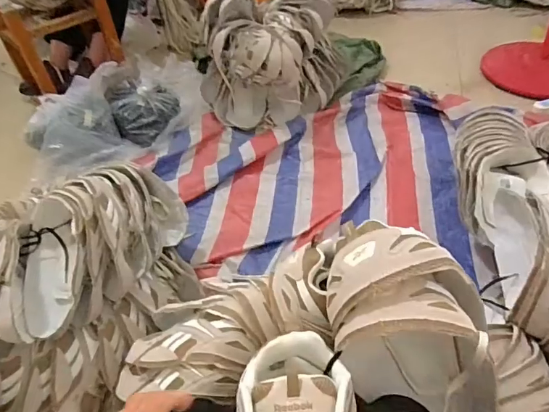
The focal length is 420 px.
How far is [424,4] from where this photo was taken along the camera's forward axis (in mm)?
1855

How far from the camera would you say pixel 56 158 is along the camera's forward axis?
1129mm

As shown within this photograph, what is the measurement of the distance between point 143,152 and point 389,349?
0.949 meters

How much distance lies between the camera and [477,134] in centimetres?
95.6

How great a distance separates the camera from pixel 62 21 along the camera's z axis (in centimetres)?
149.6

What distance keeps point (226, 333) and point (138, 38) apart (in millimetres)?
1725

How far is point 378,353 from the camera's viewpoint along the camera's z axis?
0.505 meters

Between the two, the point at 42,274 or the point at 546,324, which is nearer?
the point at 546,324

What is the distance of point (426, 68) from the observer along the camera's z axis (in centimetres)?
148.0

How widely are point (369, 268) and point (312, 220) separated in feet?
1.924

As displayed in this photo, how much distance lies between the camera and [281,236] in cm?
100.7

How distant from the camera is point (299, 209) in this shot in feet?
3.503

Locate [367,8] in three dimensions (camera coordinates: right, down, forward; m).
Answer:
(0.406, -0.863, 1.791)

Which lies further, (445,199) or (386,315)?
(445,199)

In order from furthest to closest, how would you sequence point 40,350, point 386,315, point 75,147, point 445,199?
point 75,147 > point 445,199 > point 40,350 > point 386,315

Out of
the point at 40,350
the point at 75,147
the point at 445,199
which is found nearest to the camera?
the point at 40,350

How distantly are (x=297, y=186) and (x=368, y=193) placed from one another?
189 mm

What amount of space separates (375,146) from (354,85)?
286 mm

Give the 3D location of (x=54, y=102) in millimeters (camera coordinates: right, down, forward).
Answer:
(-673, -316, 1289)

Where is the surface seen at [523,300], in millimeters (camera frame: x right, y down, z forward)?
(377, 143, 625)

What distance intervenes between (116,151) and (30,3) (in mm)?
581

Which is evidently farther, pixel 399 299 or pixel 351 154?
pixel 351 154

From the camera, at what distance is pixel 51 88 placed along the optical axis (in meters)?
1.360
